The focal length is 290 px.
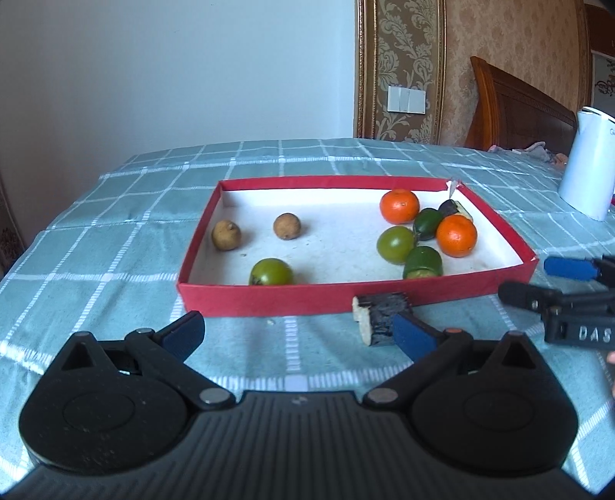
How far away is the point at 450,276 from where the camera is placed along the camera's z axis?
0.611 feet

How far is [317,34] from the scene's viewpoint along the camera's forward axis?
2.366ft

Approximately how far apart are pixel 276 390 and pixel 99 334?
0.145 meters

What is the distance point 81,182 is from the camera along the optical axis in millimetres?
703

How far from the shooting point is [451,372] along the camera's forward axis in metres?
0.075

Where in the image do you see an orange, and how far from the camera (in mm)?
(456, 235), 244 mm

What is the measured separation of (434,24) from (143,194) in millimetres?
1075

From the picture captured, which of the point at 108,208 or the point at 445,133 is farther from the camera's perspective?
the point at 445,133

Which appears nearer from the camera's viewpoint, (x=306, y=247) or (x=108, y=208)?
(x=306, y=247)

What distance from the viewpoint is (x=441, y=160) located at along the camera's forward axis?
54.3 cm

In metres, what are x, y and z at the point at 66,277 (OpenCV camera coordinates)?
(-0.247, 0.037, 0.230)

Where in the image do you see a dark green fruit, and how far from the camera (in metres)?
(428,223), 0.274 metres

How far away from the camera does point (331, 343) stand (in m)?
0.184

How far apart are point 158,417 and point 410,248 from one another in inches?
9.05

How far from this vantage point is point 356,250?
268 millimetres

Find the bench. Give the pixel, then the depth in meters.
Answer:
(115, 215), 0.340 meters

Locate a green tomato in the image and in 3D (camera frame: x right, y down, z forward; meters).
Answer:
(270,272), at (-0.020, 0.020, 0.194)

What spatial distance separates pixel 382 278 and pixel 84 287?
0.279 metres

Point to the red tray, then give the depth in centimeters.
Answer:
(346, 298), 19.0 centimeters

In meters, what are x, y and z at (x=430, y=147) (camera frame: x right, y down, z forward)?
(0.334, -0.243, 0.648)

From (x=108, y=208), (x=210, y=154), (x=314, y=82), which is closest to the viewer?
(x=108, y=208)

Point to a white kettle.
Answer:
[588,162]

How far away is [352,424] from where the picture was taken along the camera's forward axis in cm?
5.1
